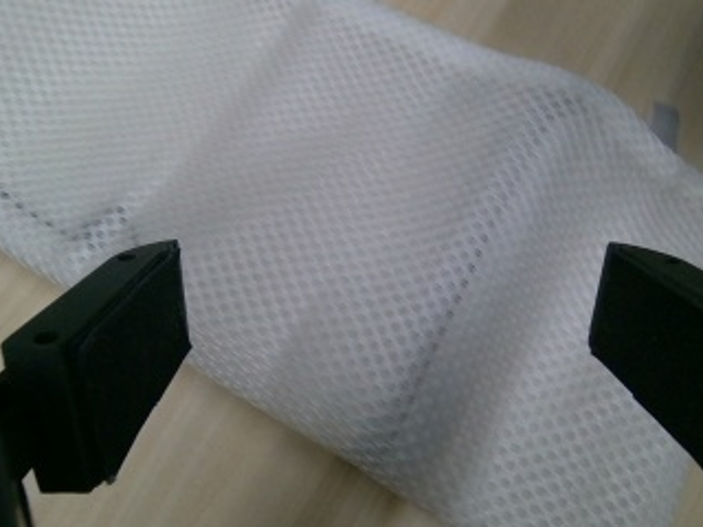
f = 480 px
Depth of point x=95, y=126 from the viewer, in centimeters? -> 17.7 cm
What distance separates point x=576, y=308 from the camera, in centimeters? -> 15.7 cm
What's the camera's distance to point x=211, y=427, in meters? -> 0.152 m
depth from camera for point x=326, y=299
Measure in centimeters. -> 15.4 cm
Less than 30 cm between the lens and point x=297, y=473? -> yes
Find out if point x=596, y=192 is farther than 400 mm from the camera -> no
